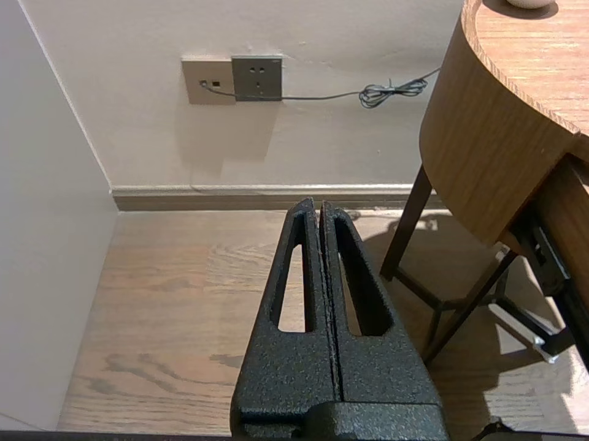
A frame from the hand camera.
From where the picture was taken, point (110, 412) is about 0.627 meters away.
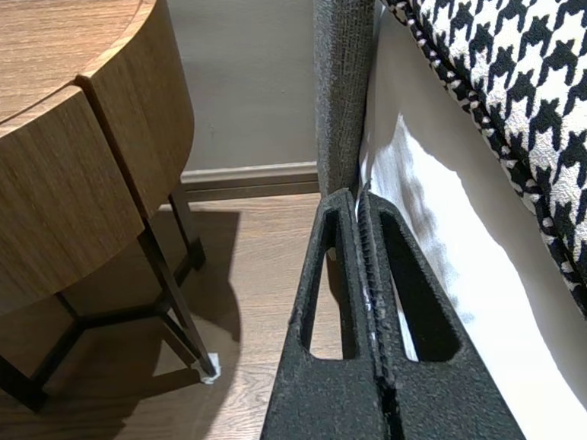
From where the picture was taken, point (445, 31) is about 0.295 meters away.
